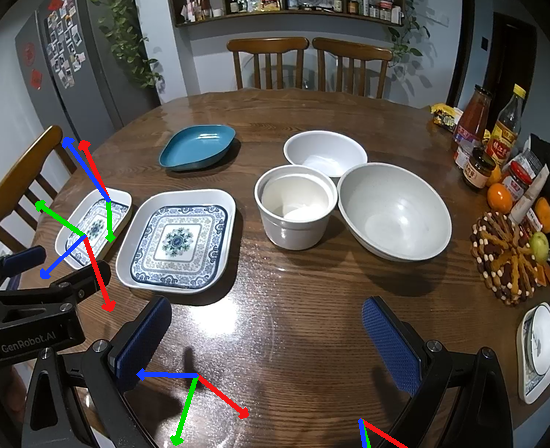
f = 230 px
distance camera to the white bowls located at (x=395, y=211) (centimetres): 25.5
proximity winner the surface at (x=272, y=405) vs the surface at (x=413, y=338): surface at (x=413, y=338)
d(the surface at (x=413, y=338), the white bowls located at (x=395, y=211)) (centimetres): 21.8
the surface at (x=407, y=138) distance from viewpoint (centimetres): 39.2
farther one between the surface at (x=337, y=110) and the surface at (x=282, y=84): surface at (x=282, y=84)
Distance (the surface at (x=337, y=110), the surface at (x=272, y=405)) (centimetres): 54.5
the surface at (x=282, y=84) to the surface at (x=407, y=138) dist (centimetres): 88.5
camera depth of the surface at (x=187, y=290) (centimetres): 20.7
